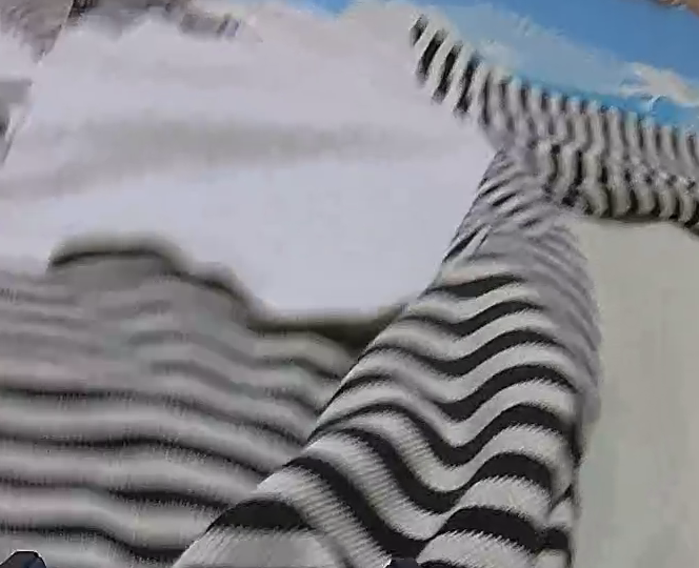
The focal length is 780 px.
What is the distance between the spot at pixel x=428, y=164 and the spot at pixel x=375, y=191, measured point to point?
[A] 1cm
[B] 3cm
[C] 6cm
C
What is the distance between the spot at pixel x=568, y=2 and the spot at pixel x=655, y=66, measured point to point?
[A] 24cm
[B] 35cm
A
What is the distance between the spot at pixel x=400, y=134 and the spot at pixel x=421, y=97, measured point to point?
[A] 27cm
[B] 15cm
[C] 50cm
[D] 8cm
D
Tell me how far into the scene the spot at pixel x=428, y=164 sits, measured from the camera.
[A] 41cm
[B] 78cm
A
